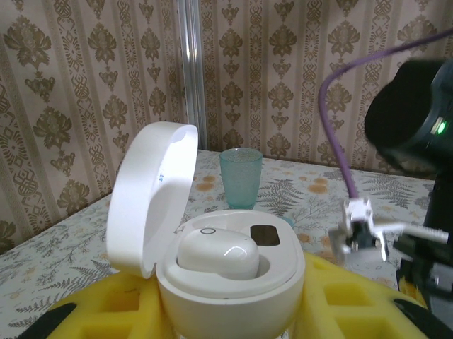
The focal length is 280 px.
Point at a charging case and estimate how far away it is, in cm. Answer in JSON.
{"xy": [207, 305], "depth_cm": 5.7}
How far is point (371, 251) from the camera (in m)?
0.213
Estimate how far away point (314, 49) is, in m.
0.654
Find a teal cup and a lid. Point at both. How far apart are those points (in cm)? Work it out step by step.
Teal cup: at (241, 164), depth ≈ 46.2 cm
Lid: at (151, 190), depth ≈ 5.6 cm
Offset in the image plane ≈ 3.9 cm
Depth offset = 46.2 − 5.6 = 40.6 cm
Total distance = √(offset in the image plane² + depth offset²) = √(3.9² + 40.6²) = 40.8 cm
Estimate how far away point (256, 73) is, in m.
0.734
